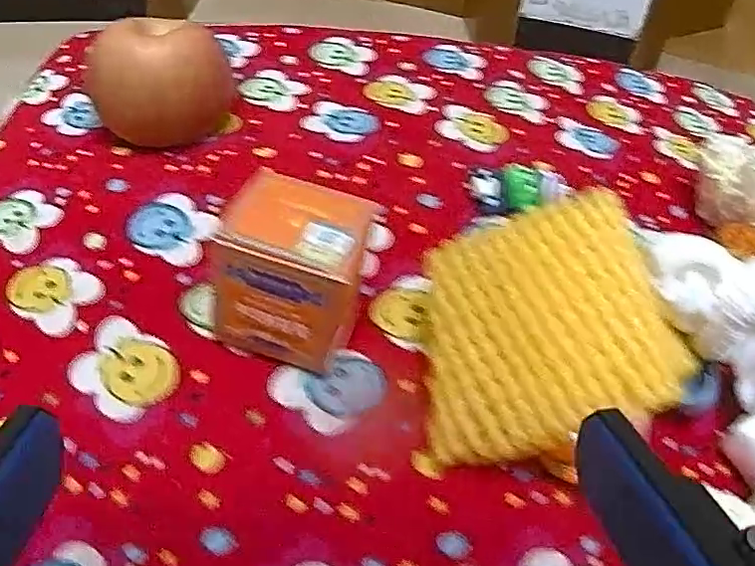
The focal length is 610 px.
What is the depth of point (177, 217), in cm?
26.6
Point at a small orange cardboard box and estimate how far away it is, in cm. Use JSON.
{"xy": [289, 248], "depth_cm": 18.6}
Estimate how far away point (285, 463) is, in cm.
19.0
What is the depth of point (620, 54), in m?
1.496
